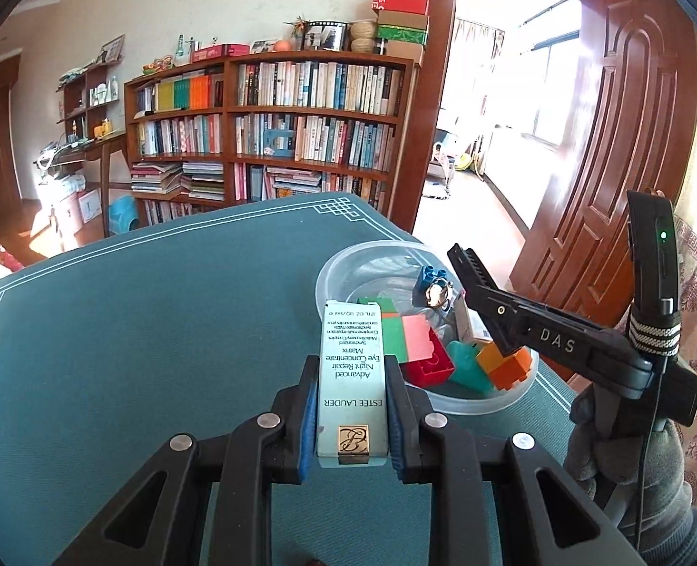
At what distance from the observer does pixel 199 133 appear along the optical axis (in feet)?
4.148

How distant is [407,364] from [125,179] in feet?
7.262

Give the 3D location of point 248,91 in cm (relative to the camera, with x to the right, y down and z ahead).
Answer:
(-46.9, -90.5, 110.0)

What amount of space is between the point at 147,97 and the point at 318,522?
201.1 centimetres

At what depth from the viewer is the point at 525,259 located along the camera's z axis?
1.529 m

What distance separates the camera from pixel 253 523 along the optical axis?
0.040 meters

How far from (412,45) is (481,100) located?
3.749 m

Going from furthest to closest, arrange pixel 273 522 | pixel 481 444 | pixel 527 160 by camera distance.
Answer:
pixel 527 160, pixel 273 522, pixel 481 444

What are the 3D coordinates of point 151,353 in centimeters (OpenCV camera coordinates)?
(-18.3, 6.5, 22.1)

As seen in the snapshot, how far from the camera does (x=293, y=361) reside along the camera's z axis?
243mm

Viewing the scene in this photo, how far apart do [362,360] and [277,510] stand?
0.135m

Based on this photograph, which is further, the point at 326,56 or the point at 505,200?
the point at 505,200

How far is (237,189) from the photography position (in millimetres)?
1388

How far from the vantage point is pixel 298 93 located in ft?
3.564

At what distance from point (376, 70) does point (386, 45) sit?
0.405 feet

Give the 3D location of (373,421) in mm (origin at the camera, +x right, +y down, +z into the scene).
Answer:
(8, 46, 90)

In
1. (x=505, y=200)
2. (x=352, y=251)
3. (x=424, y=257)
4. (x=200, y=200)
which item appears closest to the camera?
(x=352, y=251)

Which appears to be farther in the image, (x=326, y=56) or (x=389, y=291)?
(x=326, y=56)

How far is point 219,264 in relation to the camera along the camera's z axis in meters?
0.335

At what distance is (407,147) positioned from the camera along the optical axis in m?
1.264

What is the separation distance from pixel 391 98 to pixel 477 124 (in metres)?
3.552

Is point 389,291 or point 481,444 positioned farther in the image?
point 389,291

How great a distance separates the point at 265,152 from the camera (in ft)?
4.175
